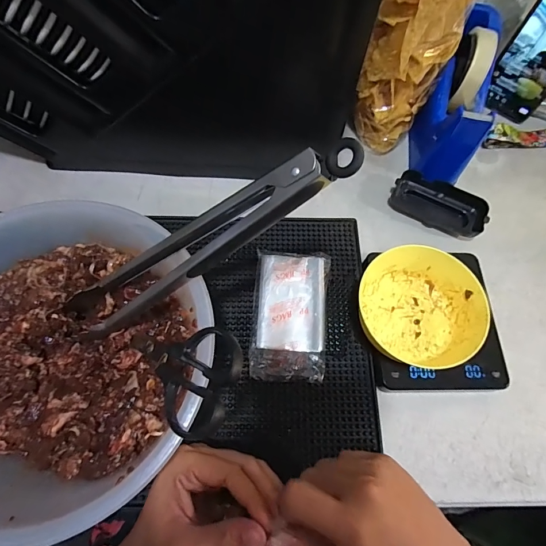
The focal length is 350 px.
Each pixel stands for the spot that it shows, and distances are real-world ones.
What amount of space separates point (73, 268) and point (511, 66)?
1.870ft

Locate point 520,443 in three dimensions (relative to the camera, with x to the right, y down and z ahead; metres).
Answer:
(0.242, 0.166, 0.345)

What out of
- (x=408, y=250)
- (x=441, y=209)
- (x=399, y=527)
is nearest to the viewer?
(x=399, y=527)

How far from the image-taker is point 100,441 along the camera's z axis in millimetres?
286

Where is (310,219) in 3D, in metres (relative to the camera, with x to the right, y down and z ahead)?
(0.046, -0.066, 0.436)

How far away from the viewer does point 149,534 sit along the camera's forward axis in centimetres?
24.1

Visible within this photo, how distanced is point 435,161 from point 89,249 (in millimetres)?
396

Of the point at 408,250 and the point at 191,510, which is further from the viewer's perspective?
the point at 408,250

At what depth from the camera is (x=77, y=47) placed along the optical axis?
11.93 inches

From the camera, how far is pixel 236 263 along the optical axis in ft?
1.329

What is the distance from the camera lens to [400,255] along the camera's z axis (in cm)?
36.2

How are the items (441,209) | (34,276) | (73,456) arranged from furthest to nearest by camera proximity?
1. (441,209)
2. (34,276)
3. (73,456)

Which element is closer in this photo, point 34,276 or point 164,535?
point 164,535

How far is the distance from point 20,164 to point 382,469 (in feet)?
1.682

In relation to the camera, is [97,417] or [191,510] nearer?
[191,510]

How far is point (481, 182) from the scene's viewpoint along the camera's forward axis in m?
0.457

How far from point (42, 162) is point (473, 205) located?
53.9 cm

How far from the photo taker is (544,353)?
382 mm

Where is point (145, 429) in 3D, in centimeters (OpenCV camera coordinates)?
(-10.5, 12.8, 29.0)

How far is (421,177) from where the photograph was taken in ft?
1.445

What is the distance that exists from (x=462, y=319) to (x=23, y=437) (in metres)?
0.407

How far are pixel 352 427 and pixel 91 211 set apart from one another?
315 mm

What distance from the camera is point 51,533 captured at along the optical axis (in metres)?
0.211
